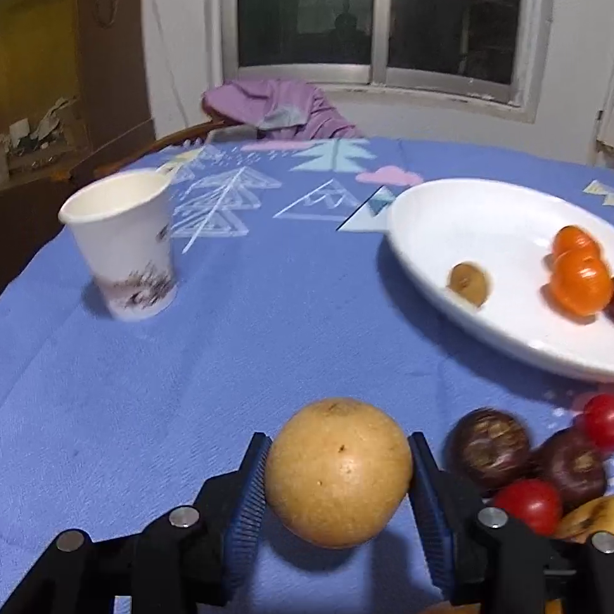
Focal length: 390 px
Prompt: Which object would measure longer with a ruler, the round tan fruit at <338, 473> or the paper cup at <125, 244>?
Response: The paper cup

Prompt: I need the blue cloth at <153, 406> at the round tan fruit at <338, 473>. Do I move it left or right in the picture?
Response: Right

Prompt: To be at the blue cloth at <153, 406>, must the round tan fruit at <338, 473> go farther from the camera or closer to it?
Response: Farther

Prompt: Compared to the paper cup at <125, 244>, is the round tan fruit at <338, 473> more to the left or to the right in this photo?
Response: Right

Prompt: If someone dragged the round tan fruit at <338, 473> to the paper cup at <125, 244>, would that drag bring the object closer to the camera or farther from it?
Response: Farther

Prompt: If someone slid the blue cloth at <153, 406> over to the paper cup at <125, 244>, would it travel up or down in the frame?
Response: Up

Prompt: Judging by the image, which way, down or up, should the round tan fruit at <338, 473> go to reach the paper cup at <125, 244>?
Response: Up

